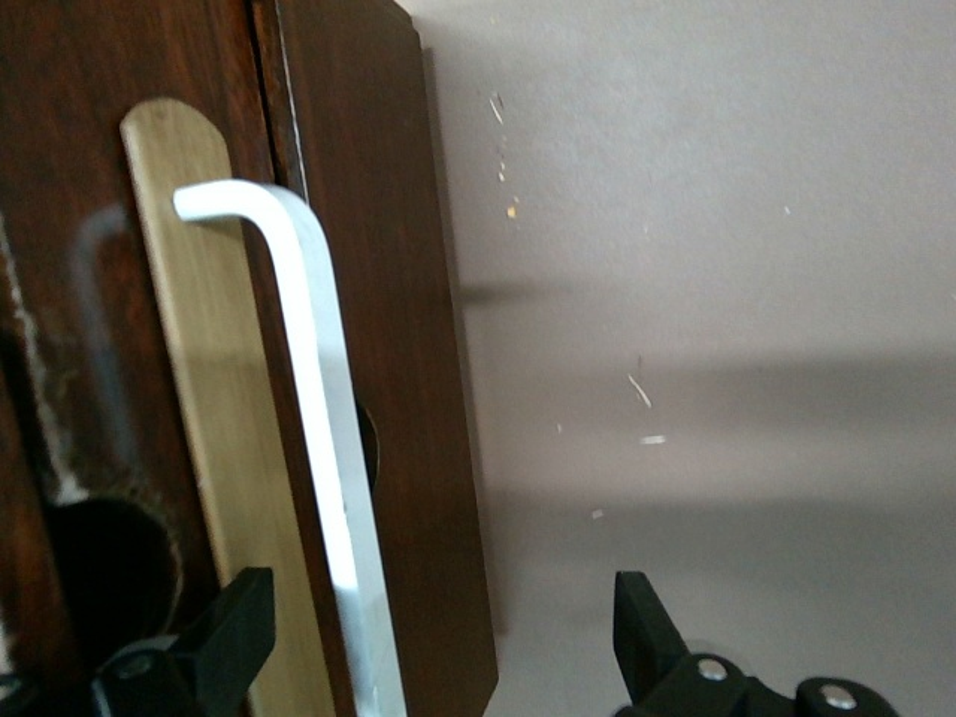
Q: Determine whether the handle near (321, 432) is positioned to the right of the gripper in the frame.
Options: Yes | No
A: No
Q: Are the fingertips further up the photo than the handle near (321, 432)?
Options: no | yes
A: no
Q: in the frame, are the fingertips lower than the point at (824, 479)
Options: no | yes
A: yes
